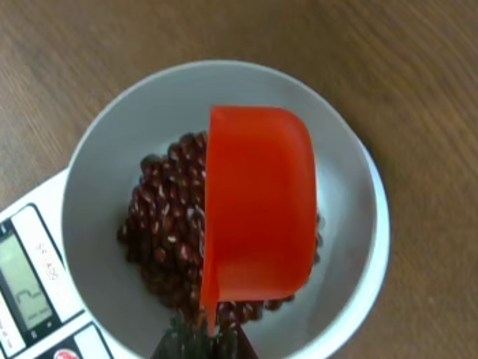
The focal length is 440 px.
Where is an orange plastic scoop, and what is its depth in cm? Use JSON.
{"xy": [260, 214], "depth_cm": 11.0}
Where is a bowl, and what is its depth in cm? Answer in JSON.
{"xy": [159, 111], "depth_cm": 19.6}
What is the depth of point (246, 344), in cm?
8.0
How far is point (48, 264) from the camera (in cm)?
23.8
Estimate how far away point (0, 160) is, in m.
0.278
